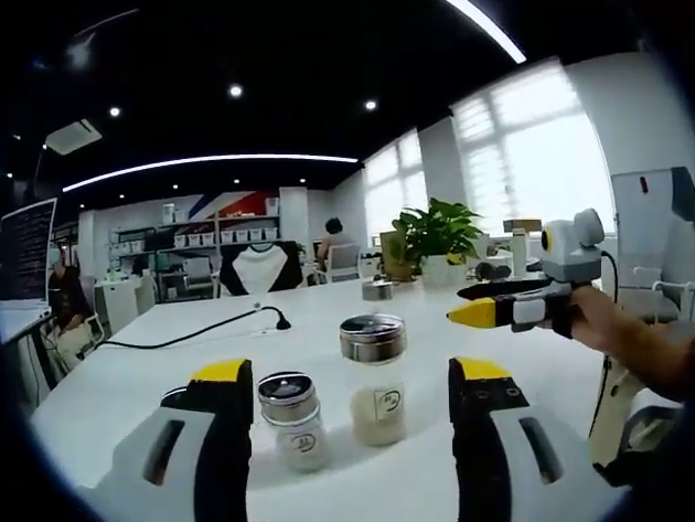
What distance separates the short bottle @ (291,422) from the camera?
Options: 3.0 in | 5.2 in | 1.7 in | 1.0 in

5.2 in

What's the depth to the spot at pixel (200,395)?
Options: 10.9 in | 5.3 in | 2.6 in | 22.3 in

2.6 in

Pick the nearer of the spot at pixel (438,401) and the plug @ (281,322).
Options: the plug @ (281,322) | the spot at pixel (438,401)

the spot at pixel (438,401)

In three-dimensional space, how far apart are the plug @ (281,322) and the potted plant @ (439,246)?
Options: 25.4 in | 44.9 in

25.4 in

